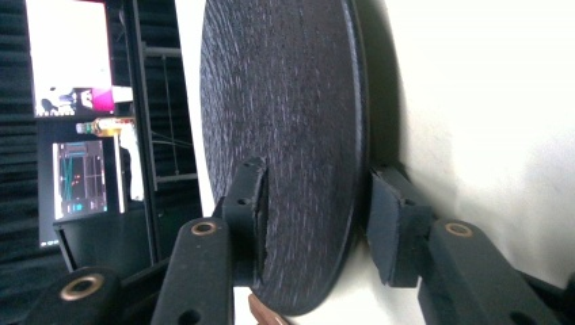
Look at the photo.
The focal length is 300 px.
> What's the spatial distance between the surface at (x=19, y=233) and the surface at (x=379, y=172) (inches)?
83.1 in.
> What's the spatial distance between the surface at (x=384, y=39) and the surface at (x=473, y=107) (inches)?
1.4 in.
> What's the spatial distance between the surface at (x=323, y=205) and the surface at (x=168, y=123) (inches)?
73.5 in.
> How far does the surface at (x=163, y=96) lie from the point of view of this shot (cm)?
183.7 cm.
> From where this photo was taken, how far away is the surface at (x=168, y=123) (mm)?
1807 mm.
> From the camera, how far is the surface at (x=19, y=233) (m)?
1.564 m.
